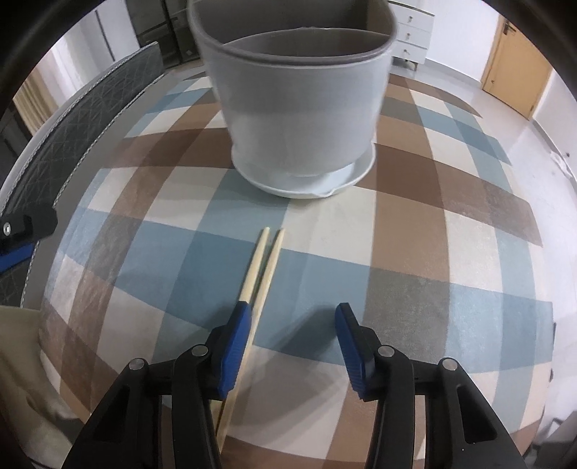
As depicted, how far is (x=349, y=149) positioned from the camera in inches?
4.68

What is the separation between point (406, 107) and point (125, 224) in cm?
35.1

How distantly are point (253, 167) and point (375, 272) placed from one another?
106 mm

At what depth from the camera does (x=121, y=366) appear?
0.361 ft

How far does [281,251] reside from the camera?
143mm

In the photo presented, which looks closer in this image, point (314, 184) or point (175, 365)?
point (175, 365)

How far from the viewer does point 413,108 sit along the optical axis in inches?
8.68

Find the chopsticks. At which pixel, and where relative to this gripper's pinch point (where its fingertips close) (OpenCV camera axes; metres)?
(271, 266), offset (-0.015, -0.026, 0.009)

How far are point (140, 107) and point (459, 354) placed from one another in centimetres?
106.6

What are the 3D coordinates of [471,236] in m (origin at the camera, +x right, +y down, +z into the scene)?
(0.147, -0.012, 0.140)

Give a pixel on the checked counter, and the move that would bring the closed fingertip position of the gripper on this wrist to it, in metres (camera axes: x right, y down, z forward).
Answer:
(415, 253), offset (0.082, -0.035, 0.008)

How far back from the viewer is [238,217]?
0.510 ft

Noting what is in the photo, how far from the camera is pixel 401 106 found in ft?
0.72

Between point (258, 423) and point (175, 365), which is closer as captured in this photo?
point (175, 365)

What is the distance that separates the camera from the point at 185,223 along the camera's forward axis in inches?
6.16

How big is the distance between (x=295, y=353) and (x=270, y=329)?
0.02m

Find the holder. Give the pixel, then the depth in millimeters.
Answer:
[299,108], 86 millimeters

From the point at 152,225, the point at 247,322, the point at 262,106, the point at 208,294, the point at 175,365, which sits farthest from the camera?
the point at 152,225

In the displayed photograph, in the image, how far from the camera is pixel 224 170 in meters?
0.18

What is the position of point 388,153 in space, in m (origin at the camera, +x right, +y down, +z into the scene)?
(0.088, -0.090, 0.179)
